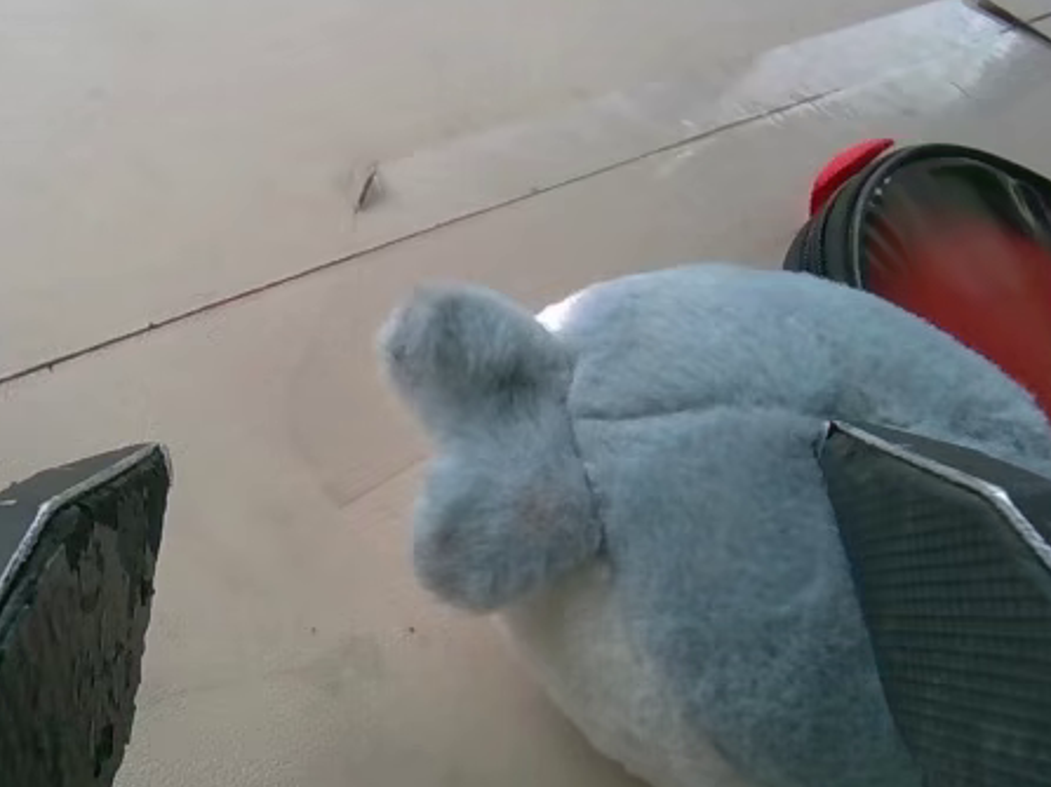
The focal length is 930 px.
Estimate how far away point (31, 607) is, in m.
0.064
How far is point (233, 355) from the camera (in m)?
0.164
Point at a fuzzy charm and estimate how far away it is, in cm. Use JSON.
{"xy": [626, 501], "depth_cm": 10.4}
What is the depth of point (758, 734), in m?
0.097
